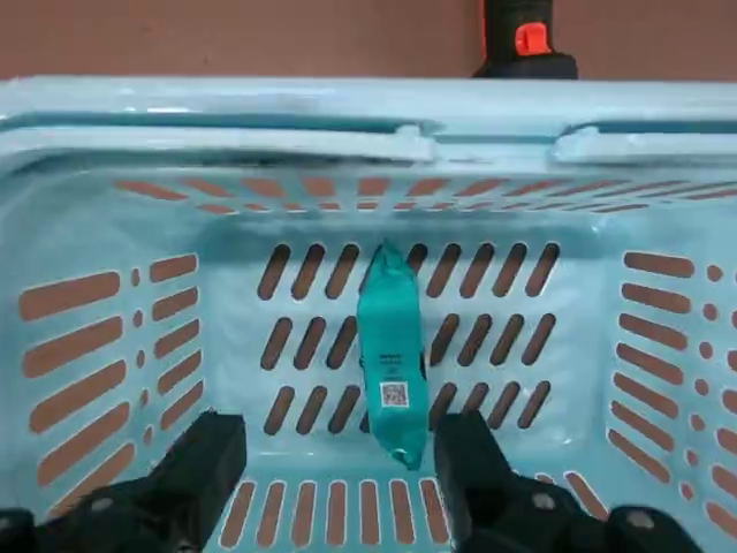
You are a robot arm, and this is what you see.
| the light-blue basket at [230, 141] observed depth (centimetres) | 10.6 |
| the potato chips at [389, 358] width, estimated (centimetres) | 3.5 |
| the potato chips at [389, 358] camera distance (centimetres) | 25.0 |
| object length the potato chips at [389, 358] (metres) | 0.130 |
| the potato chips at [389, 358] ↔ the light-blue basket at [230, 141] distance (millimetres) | 169 |
